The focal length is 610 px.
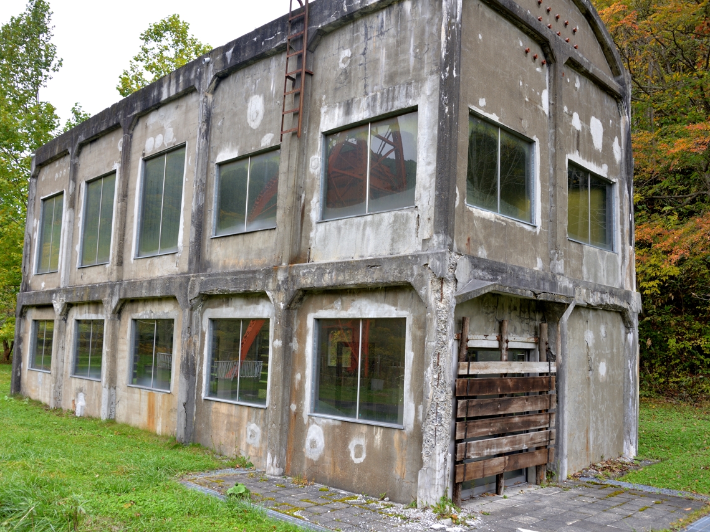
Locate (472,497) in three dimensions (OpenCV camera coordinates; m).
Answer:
(1.57, 3.09, 8.14)

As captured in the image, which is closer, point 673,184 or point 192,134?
point 192,134

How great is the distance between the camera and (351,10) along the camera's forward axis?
925cm

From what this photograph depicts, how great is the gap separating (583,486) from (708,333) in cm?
1038

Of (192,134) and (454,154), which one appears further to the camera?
(192,134)

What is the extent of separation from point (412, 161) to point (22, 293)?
14.6 metres

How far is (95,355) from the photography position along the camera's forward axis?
1456cm

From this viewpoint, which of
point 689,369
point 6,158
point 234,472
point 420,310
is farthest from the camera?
point 6,158

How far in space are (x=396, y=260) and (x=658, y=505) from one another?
4.72 metres

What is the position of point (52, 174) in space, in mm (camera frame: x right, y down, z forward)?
(-8817, -2682, 17829)

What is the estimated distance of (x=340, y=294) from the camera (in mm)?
8977

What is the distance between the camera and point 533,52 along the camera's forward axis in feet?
31.1

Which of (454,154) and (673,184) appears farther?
(673,184)

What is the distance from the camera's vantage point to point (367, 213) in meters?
8.73

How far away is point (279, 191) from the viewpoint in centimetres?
1007

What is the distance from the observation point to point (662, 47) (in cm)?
1865

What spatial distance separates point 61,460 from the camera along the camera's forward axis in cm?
894

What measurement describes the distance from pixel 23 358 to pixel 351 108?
46.1 ft

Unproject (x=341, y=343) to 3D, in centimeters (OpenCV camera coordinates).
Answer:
(-20, 113, 888)

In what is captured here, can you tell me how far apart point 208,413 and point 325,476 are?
10.4ft

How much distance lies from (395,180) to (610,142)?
17.3 feet

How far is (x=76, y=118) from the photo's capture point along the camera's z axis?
28.0 metres

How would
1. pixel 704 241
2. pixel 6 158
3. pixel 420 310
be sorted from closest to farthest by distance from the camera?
1. pixel 420 310
2. pixel 704 241
3. pixel 6 158
